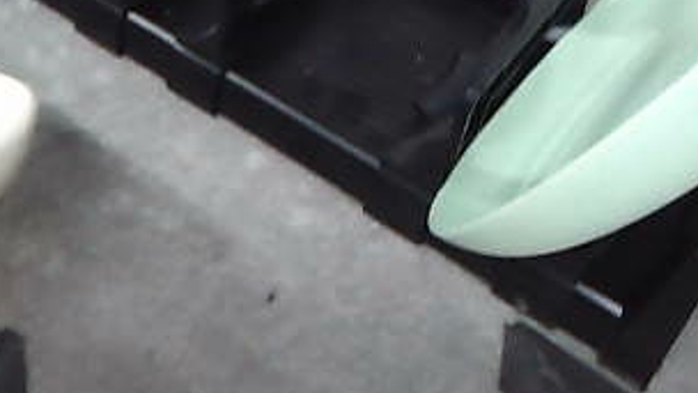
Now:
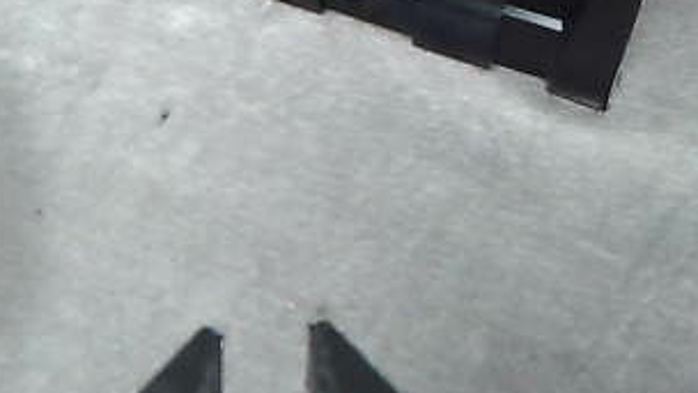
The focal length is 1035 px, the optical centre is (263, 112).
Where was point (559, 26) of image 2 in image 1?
[619, 312]
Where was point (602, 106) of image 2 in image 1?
[641, 387]
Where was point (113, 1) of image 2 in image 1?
[247, 189]
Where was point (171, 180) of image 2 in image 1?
[266, 355]
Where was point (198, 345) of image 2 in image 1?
on the gripper
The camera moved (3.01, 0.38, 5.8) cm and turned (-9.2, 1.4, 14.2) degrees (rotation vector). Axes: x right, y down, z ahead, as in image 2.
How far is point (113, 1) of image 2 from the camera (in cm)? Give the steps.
In image 1: (247, 189)
Lens distortion: small
Without the rotation = (247, 189) rotated by (9.2, -1.4, -14.2) degrees = (221, 29)
Disparity in x = 221 - 113 = 108 px
Pixels from centre = 221 - 263 = -42 px
Depth = (focal length · move right - pixels from centre · move ahead) / disparity = (1035 · 3.01 - (-42) · 5.8) / 108 = (3115.35 - (-243.6)) / 108 = 3358.95 / 108 = 31.1 cm
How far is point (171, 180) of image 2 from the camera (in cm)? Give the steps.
In image 1: (266, 355)
Lens distortion: small
Without the rotation = (266, 355) rotated by (9.2, -1.4, -14.2) degrees = (279, 181)
Disparity in x = 279 - 171 = 108 px
Pixels from centre = 279 - 263 = 16 px
Depth = (focal length · move right - pixels from centre · move ahead) / disparity = (1035 · 3.01 - 16 · 5.8) / 108 = (3115.35 - 92.8) / 108 = 3022.55 / 108 = 28.0 cm
